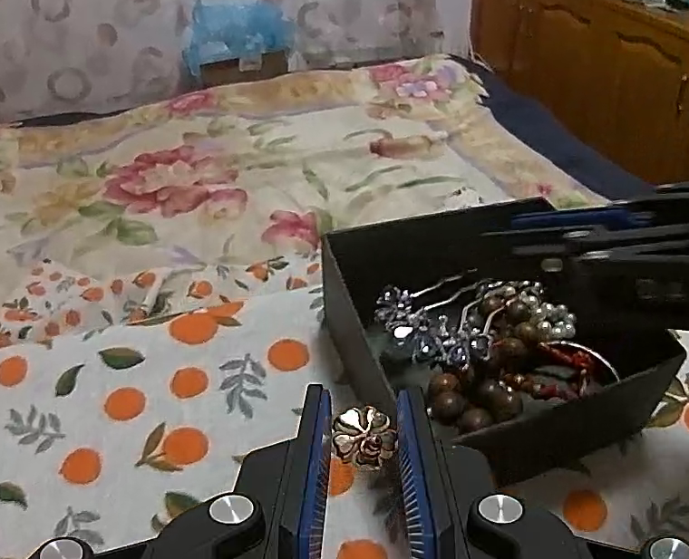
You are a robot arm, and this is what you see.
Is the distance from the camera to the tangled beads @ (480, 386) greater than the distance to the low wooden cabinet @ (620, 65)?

no

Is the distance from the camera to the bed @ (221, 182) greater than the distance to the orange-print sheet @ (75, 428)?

yes

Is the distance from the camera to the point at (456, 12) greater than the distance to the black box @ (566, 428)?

yes

